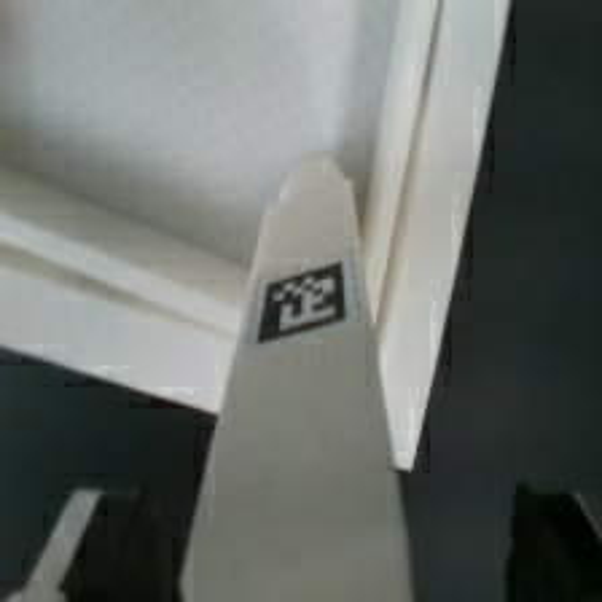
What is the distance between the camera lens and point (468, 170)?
0.15 metres

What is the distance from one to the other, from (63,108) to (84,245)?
0.04 meters

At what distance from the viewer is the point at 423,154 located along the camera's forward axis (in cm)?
14.9

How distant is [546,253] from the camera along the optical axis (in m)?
0.18

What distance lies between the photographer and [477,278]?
187 millimetres

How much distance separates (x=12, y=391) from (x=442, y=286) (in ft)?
0.66

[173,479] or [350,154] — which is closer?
[350,154]

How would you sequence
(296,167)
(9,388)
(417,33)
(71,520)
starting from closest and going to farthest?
1. (71,520)
2. (417,33)
3. (296,167)
4. (9,388)

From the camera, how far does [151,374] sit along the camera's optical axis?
16.9 centimetres

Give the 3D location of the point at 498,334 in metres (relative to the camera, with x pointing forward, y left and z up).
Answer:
(0.193, -0.087, -0.010)

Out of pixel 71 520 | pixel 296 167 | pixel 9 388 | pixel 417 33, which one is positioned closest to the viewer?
pixel 71 520

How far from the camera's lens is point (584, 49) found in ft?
0.54

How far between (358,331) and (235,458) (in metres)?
0.03

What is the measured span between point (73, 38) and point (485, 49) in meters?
0.15

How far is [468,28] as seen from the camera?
139mm

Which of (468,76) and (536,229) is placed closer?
(468,76)

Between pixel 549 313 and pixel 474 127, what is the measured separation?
77 millimetres

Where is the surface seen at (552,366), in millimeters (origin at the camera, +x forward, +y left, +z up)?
(196, -114, -18)

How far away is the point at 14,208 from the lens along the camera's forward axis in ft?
0.55

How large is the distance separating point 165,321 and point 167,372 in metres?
0.01

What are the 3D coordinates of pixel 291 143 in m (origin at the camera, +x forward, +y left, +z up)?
(0.175, 0.006, 0.035)

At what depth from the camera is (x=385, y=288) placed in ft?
0.53

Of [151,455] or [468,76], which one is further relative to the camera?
[151,455]
